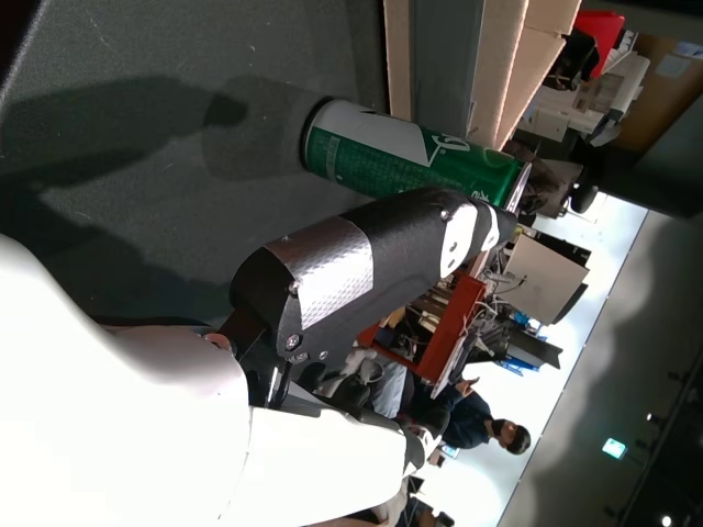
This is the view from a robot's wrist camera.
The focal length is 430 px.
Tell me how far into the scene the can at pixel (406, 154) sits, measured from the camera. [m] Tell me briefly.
Estimated at 0.24 m.
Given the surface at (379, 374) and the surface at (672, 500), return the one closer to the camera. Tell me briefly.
The surface at (379, 374), by the look of it.
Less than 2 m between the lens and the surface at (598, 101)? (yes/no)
No.
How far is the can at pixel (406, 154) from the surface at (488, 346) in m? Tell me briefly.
Around 1.81 m.
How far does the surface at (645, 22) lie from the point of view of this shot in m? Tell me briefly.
Roughly 2.66 m from the viewpoint.
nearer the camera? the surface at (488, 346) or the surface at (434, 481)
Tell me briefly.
The surface at (488, 346), by the look of it.
